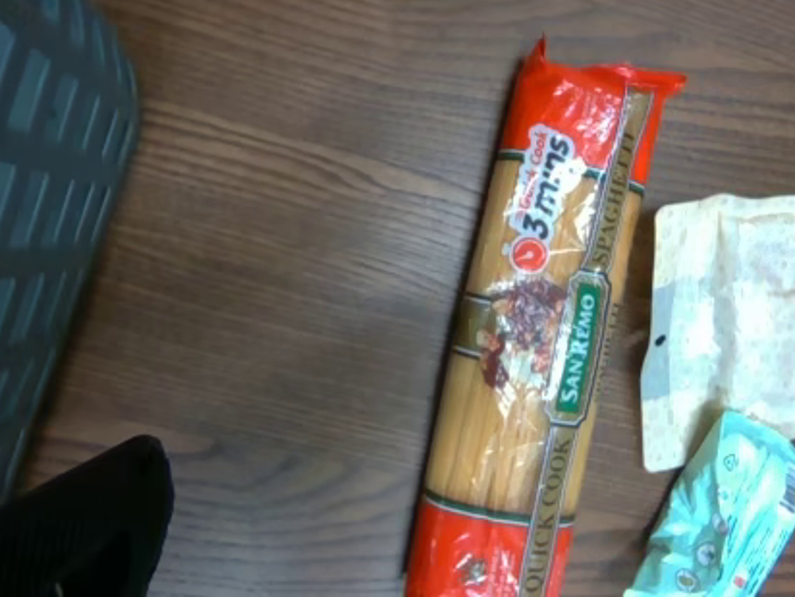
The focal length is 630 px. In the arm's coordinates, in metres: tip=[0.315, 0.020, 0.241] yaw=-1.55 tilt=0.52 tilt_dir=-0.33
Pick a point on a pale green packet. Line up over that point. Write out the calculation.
Pale green packet: pixel (747, 480)
Where the gripper would land: (398, 325)
Offset right in the image ≈ 0.190 m
Offset up in the image ≈ -0.083 m
Image right, in the arm's axes = (cos(yaw), sin(yaw)) = (cos(-1.55), sin(-1.55)) = (0.021, -1.000)
Image up, in the arm's axes = (-sin(yaw), cos(yaw)) = (1.000, 0.021)
Move = offset right × image right + offset up × image up = 0.190 × (0.021, -1.000) + (-0.083) × (1.000, 0.021) = (-0.079, -0.192) m
Goal = tip + move = (0.315, 0.020) + (-0.079, -0.192) = (0.236, -0.172) m
Length of the move = √((-0.079)² + (-0.192)²) = 0.208 m
Lined up before the move (within 0.02 m)? 0.208 ≥ 0.02, so no
